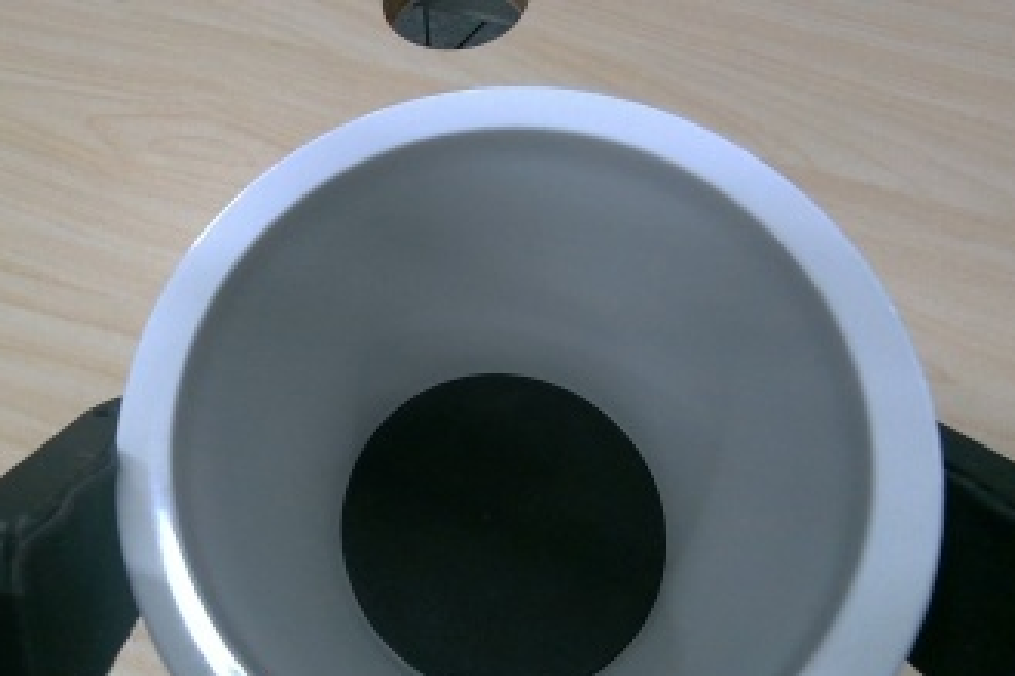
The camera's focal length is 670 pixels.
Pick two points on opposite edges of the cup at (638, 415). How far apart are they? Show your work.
Actual size ≈ 8.3 cm
Edge pixels: (124, 415), (933, 415)
Size in pixels = 933 - 124 = 809 px
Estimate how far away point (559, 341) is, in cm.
11.5
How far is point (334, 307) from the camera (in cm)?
9.5
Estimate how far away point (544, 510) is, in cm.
12.3
